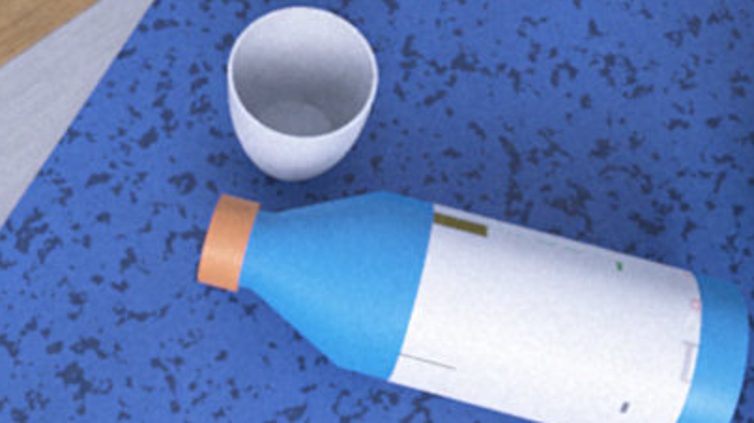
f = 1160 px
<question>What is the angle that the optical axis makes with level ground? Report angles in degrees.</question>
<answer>68</answer>
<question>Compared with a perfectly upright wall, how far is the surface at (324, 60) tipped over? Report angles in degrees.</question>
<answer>8</answer>
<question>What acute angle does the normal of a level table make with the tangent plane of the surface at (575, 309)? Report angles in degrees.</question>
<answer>87</answer>
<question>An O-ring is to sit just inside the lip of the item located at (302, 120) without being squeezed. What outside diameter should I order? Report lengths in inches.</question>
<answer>2</answer>
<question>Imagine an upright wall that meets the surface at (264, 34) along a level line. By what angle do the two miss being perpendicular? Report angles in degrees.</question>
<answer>88</answer>
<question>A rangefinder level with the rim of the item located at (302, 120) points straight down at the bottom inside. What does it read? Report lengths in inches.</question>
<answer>2</answer>
